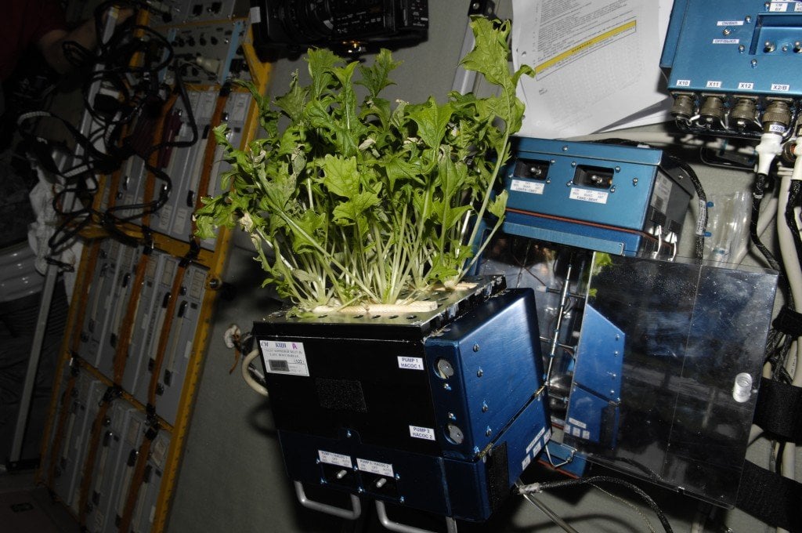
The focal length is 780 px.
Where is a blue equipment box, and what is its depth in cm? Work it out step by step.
Location: (412, 400)
Edges: (270, 400), (544, 395)
Apparent size = √((544 − 270)² + (400 − 395)²) = 274 px
Real size ≈ 26.1 cm
Distance = focal length × real size ÷ apparent size = 780 × 26.1 ÷ 274 = 74.3 cm
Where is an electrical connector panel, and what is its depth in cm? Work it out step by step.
Location: (597, 196)
Edges: (507, 183), (687, 210)
Apparent size = √((687 − 507)² + (210 − 183)²) = 182 px
Real size ≈ 18.7 cm
Distance = focal length × real size ÷ apparent size = 780 × 18.7 ÷ 182 = 80.1 cm
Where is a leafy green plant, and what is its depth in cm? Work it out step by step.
Location: (370, 179)
Edges: (202, 237), (522, 109)
Apparent size = √((522 − 202)² + (237 − 109)²) = 345 px
Real size ≈ 34.4 cm
Distance = focal length × real size ÷ apparent size = 780 × 34.4 ÷ 345 = 77.8 cm
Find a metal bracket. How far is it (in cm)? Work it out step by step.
Location: (329, 507)
Edges: (295, 494), (361, 513)
Apparent size = √((361 − 295)² + (513 − 494)²) = 69 px
Real size ≈ 7.5 cm
Distance = focal length × real size ÷ apparent size = 780 × 7.5 ÷ 69 = 84.8 cm
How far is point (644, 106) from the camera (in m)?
0.876
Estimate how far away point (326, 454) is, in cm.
80.4
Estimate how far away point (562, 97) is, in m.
0.944
